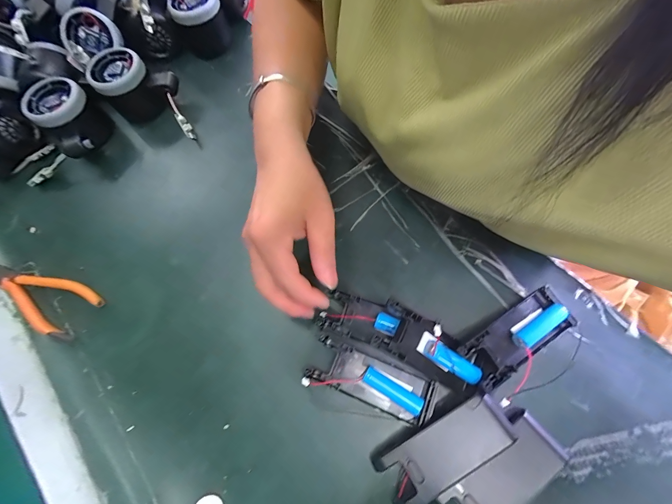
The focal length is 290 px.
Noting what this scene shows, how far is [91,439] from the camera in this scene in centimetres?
23.7

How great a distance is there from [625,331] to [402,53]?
28.9 cm

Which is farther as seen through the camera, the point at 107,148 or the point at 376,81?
the point at 107,148

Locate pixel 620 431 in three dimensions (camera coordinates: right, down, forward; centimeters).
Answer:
(22.1, 13.9, 22.8)

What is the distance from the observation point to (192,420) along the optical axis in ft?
0.807

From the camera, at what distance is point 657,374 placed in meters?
0.238

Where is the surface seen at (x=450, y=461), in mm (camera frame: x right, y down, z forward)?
(83, 150, 211)

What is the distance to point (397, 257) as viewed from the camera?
0.284 m

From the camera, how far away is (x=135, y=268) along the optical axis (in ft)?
0.938

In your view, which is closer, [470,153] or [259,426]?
[470,153]

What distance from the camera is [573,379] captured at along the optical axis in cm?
23.7

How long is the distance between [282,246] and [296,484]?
0.190m

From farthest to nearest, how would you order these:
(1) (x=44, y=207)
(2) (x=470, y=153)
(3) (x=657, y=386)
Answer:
(1) (x=44, y=207) > (3) (x=657, y=386) > (2) (x=470, y=153)

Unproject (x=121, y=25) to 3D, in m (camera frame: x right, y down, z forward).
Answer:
(-0.249, -0.264, 0.342)

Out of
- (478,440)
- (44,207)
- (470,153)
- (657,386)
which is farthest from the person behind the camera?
(44,207)

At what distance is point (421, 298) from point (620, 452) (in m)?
0.181

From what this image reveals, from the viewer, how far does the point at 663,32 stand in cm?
12.3

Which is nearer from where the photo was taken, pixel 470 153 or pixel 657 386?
pixel 470 153

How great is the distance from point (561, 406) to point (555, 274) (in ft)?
0.366

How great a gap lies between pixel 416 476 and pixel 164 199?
1.116 ft

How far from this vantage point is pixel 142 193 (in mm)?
317

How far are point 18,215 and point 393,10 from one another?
416 mm

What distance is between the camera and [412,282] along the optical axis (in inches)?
10.79
